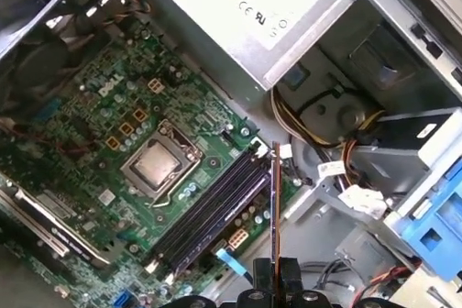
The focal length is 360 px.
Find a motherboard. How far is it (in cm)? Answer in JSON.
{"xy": [115, 192], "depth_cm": 34.9}
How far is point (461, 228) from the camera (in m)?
0.221
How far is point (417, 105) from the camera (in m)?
0.281
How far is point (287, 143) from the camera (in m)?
0.366
